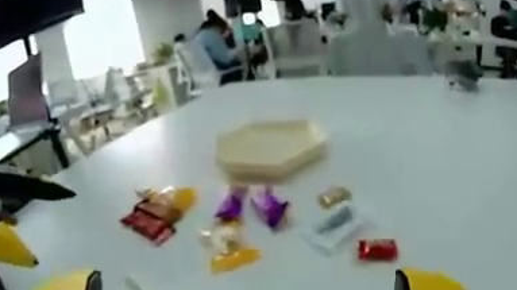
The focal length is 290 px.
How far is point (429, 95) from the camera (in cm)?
70.8
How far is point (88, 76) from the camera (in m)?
4.398
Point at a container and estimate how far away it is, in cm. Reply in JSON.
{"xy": [273, 147], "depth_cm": 55.0}
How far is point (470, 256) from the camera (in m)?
0.212
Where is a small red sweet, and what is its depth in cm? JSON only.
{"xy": [377, 250], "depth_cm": 25.5}
